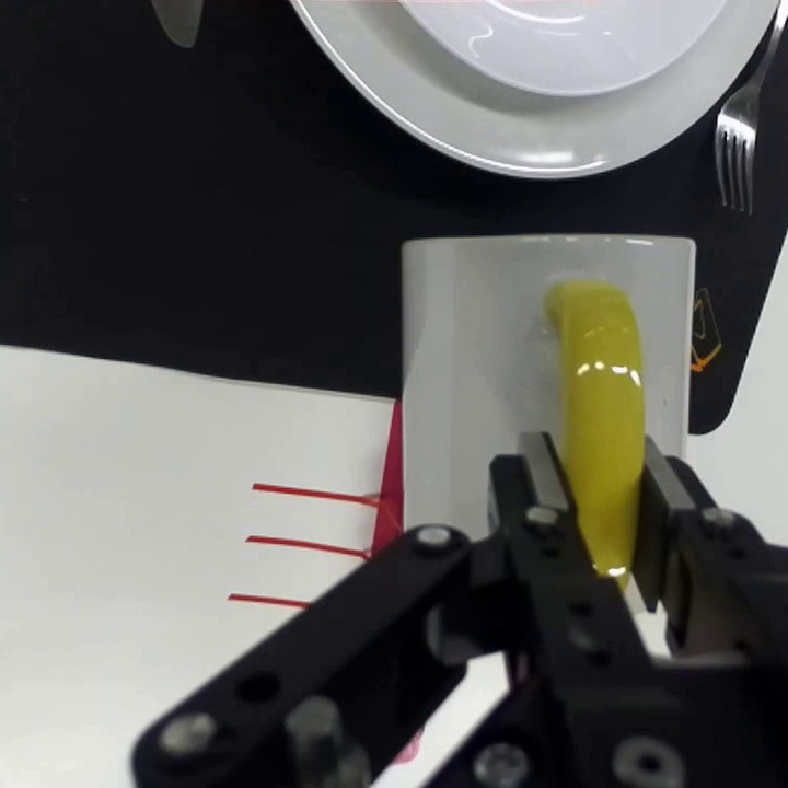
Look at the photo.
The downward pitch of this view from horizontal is 64°.
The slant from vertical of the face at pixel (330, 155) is 89°.
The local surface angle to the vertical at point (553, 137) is 82°.
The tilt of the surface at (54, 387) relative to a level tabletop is 0°.
